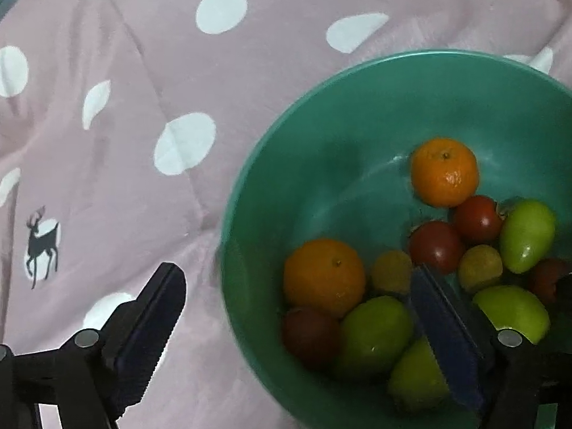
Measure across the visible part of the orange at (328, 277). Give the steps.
Actual size ≈ 4.4 cm
Edge pixels: (284, 265), (364, 287)
Size in pixels = √((364 - 284)² + (287 - 265)²) = 83 px
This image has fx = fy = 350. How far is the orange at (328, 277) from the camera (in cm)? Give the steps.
Depth = focal length · actual size / size in pixels = 350 · 4.4 / 83 = 18.6 cm
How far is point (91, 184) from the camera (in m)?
0.319
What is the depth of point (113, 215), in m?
0.287
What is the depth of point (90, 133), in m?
0.364
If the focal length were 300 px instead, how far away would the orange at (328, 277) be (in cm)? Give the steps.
Depth = focal length · actual size / size in pixels = 300 · 4.4 / 83 = 15.9 cm
